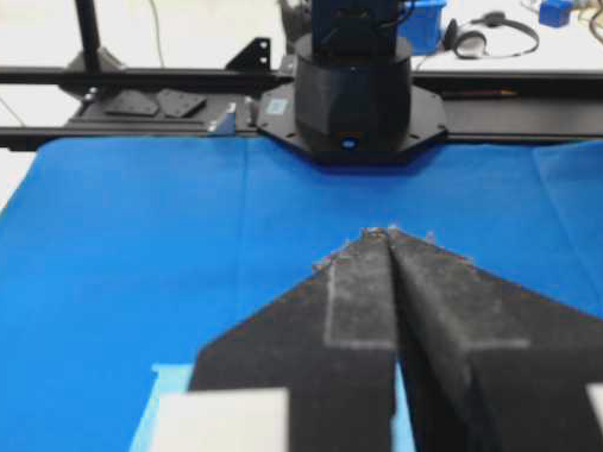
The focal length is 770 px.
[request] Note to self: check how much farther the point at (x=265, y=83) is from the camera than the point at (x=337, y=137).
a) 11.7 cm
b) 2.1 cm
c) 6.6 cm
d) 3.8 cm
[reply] a) 11.7 cm
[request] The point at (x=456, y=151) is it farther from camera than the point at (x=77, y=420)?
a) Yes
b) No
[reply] a) Yes
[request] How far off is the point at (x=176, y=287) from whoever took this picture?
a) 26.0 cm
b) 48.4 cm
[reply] b) 48.4 cm
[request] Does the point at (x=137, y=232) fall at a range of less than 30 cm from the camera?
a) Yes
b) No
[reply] b) No
